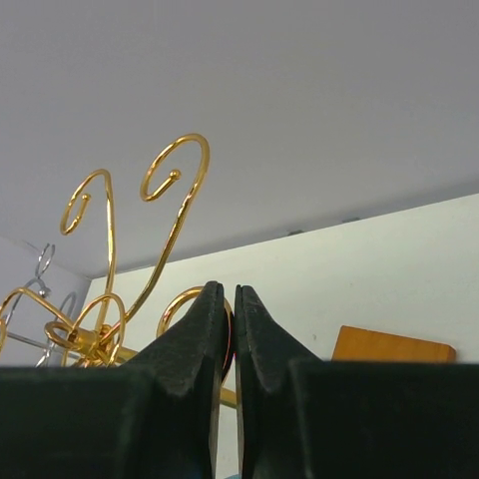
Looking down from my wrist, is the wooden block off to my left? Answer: No.
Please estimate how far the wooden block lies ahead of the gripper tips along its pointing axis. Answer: 12.8 cm.
